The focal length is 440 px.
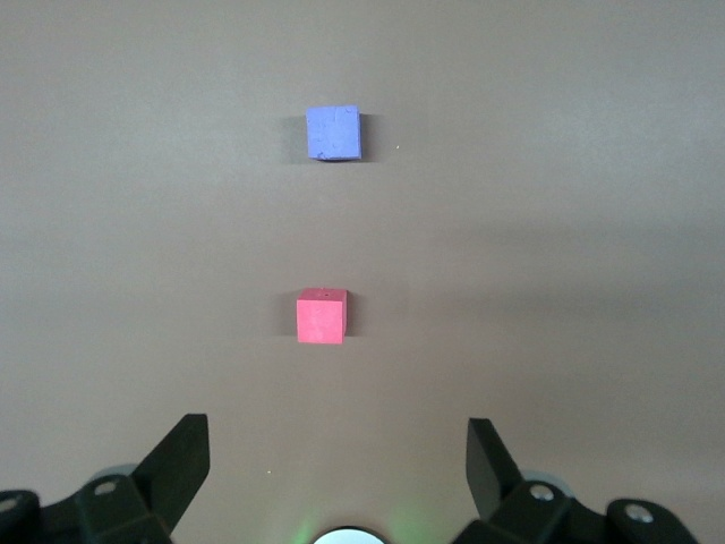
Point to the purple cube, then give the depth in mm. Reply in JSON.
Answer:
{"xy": [335, 133], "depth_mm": 521}

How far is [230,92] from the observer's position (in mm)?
570

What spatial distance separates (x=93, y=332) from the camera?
0.650m

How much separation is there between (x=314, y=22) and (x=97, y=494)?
580 millimetres

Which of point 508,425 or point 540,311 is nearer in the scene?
point 540,311

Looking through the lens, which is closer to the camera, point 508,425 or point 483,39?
point 483,39

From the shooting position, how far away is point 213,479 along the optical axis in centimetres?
69.8

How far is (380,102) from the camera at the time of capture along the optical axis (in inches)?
22.30

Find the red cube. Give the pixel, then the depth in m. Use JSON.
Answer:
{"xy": [321, 316], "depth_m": 0.571}

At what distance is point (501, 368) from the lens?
25.14 inches

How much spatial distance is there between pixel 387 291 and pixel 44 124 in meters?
0.518

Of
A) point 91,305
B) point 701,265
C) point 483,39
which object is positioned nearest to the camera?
point 483,39

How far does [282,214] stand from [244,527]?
517 millimetres

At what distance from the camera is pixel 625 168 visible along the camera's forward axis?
572mm

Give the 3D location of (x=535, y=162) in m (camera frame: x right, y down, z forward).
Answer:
(0.222, -0.150, 0.575)

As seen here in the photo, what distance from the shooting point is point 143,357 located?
0.656 metres

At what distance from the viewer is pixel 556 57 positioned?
54.6 cm

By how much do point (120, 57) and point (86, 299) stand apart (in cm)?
34.0

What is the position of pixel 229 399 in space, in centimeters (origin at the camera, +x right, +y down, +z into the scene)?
(-20.8, 18.6, 66.6)
